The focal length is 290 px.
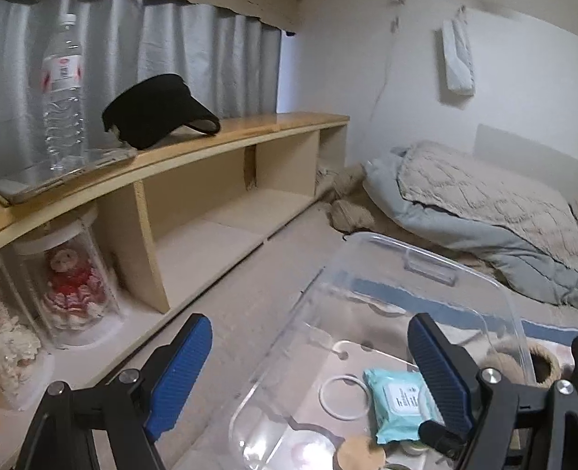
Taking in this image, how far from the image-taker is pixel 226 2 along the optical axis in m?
0.681

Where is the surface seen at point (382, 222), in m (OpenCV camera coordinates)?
(0.268, -0.036, 0.791)

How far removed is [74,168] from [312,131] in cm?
77.6

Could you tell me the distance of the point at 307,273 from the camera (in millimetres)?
662

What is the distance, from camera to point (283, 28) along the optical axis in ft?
3.243

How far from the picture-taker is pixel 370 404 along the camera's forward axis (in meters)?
0.364

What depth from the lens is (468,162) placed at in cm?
81.3

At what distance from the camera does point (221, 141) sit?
49.9 centimetres

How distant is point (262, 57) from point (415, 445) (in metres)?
1.257

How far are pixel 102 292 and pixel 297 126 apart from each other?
63.6cm

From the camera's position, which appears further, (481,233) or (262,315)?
(481,233)

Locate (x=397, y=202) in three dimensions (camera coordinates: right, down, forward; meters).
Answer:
(0.299, -0.090, 0.747)

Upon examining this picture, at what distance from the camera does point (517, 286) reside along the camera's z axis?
2.012 feet

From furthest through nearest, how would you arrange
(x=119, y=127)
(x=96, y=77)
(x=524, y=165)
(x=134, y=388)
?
(x=524, y=165) → (x=96, y=77) → (x=119, y=127) → (x=134, y=388)

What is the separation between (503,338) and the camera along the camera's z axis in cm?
27.5

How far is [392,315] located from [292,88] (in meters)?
1.114

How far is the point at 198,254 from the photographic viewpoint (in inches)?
26.01

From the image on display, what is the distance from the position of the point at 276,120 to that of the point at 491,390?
802 millimetres

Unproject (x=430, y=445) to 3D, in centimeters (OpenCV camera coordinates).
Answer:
(9.0, 13.8, 13.3)

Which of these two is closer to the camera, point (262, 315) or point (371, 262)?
point (371, 262)

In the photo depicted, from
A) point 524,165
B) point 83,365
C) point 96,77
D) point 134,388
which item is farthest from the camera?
point 524,165

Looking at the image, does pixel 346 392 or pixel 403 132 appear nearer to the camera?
pixel 346 392

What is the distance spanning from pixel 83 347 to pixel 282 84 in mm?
1288
